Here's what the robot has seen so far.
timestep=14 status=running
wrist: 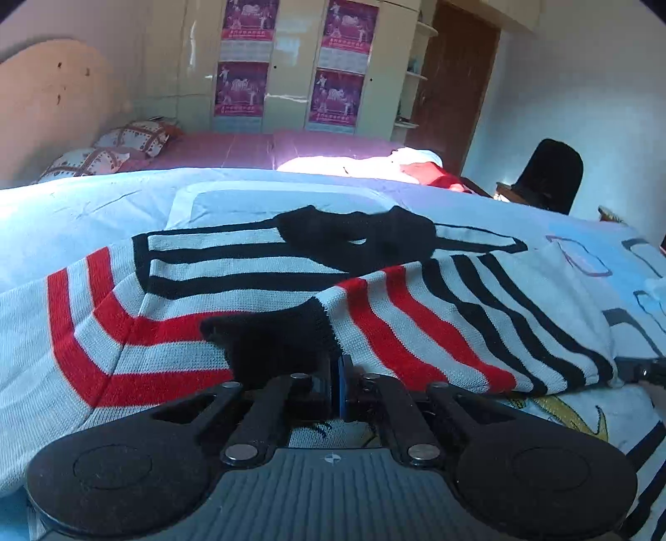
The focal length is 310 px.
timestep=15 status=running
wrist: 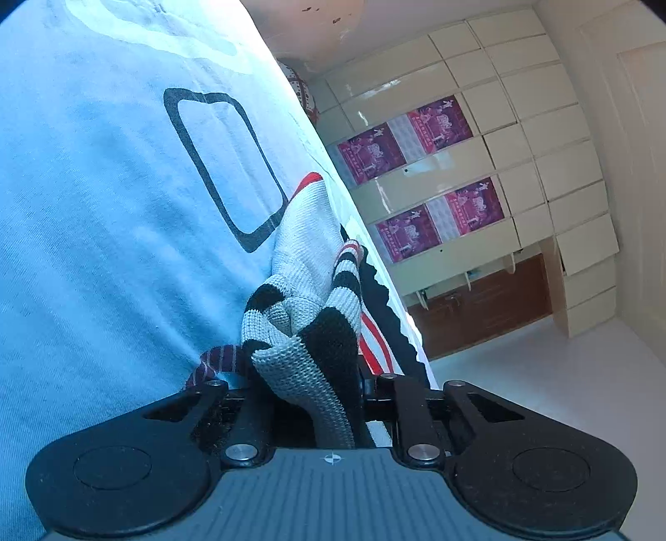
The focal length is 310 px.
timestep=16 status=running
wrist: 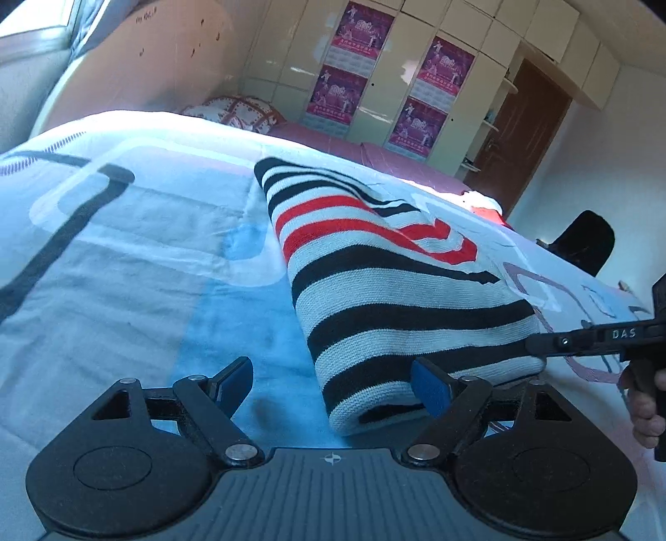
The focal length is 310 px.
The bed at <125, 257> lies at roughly 0.21 metres from the camera.
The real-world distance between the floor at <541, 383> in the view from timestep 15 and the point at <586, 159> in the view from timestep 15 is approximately 2.25 metres.
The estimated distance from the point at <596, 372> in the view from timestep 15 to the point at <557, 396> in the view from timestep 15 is 0.51 metres.
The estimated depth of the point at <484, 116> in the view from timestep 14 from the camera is 2.92 metres.
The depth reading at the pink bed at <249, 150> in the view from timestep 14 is 1.44 metres.
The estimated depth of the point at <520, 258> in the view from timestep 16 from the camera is 0.54 metres.
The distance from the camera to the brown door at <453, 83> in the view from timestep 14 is 2.64 metres.
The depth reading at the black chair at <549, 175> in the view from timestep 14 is 2.11 metres.
